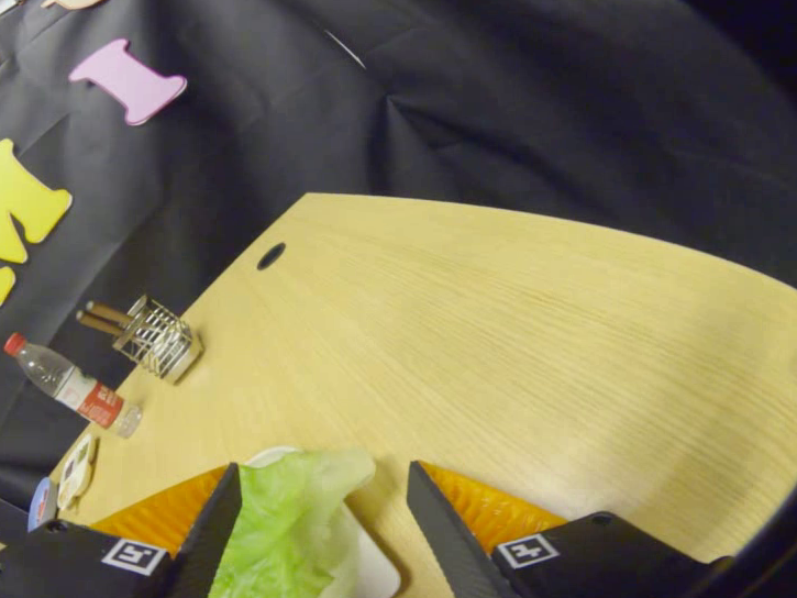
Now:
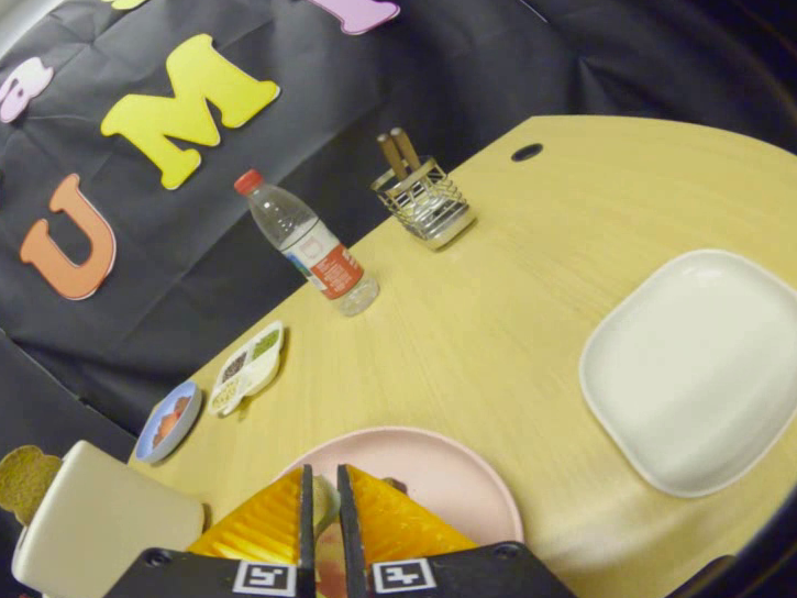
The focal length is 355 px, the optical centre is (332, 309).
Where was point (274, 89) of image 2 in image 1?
[66, 198]
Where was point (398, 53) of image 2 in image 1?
[186, 134]
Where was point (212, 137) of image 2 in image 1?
[20, 254]
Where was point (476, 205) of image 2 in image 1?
[208, 331]
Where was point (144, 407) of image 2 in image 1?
[29, 492]
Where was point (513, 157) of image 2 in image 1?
[259, 264]
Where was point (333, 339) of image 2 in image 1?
[112, 460]
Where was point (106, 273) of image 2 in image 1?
out of view
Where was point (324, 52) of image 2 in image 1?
[110, 148]
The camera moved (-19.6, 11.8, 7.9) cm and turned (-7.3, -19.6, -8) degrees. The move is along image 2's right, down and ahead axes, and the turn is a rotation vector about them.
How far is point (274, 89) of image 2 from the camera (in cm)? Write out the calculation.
In image 1: (66, 198)
Lens distortion: too large to triangulate
Depth by eye ≈ 62.6 cm
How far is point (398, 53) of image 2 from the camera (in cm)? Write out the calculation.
In image 1: (186, 134)
Lens distortion: too large to triangulate
Depth by eye ≈ 58.1 cm
